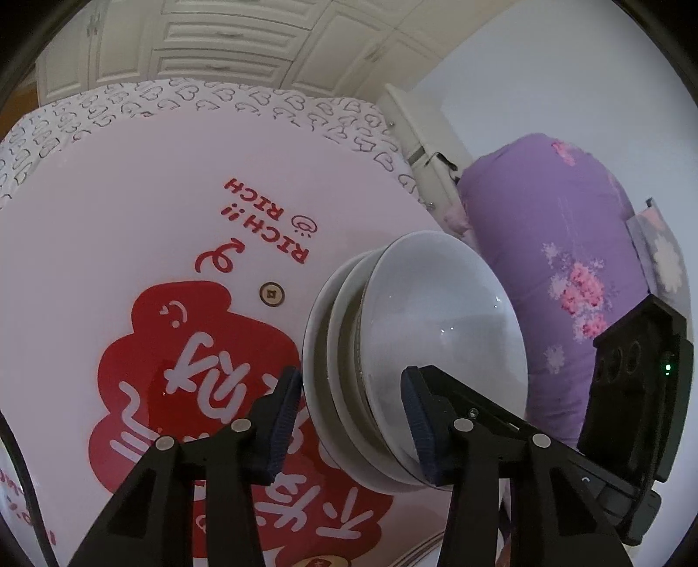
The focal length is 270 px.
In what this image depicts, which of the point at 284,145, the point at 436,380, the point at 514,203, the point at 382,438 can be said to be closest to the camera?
the point at 382,438

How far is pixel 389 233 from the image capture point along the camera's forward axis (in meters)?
0.251

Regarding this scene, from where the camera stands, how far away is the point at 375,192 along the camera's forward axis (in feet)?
0.853

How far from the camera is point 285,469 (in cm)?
14.1

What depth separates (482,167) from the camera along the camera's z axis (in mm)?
420

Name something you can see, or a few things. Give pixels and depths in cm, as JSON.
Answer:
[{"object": "purple flowered quilt roll", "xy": [567, 240], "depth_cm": 31.8}, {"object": "white bowl", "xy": [441, 314], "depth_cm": 16.4}, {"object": "round white table", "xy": [131, 218], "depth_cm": 13.3}]

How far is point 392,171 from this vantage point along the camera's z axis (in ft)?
3.061

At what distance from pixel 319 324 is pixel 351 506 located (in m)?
0.136

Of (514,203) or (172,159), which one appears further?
(514,203)

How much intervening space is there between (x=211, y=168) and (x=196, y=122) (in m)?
0.065

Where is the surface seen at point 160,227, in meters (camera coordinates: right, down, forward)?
(-0.125, -0.050, 0.144)

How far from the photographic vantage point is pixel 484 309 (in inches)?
6.47

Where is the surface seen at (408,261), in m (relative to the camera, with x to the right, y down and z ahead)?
(0.031, -0.023, 0.145)

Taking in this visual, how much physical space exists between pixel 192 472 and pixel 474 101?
5.316 ft

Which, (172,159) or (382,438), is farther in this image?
(172,159)

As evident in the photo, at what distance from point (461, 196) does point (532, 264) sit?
8.61 inches

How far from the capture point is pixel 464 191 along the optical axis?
478 mm

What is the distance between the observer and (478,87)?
97.0 cm
